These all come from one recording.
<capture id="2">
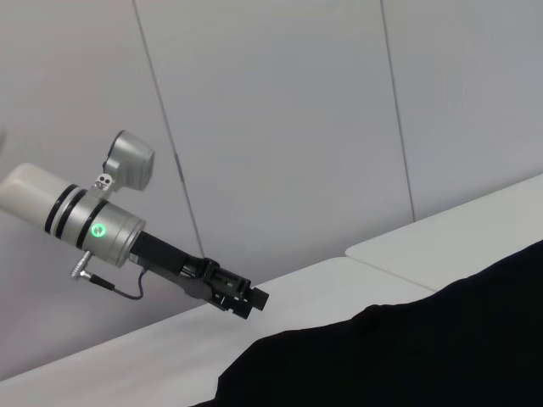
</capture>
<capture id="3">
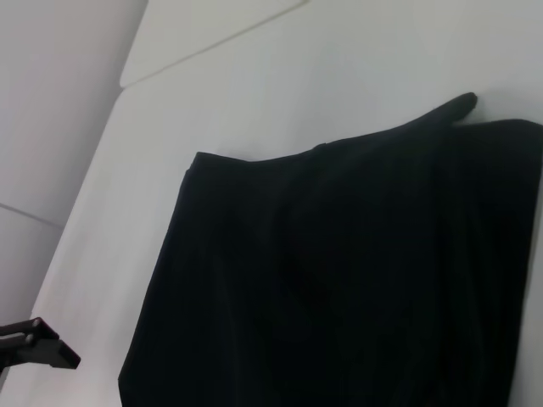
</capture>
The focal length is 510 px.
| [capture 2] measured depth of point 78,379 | 0.636 metres |
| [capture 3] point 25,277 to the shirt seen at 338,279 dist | 0.606 metres |
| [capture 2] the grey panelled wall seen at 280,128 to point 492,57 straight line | 0.435 metres |
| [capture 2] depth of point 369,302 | 0.659 metres |
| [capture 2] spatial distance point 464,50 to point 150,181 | 0.600 metres |
